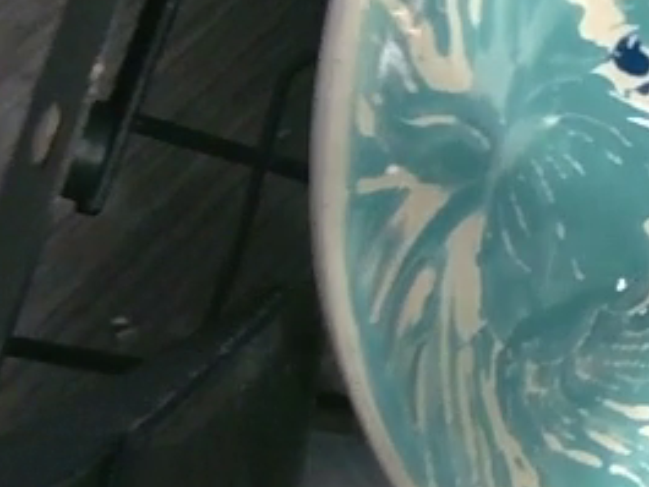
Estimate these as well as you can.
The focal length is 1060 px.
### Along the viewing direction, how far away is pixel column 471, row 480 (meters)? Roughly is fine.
Estimated at 0.13 m.

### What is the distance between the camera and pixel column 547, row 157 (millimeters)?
Roughly 129 mm from the viewpoint.

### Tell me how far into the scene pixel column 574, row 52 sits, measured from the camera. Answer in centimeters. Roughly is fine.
The camera is 12 cm from pixel column 574, row 52.

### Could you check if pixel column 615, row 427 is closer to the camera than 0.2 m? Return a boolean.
true

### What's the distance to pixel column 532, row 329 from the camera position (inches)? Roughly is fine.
About 5 in.

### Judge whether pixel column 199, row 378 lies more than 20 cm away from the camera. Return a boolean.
false

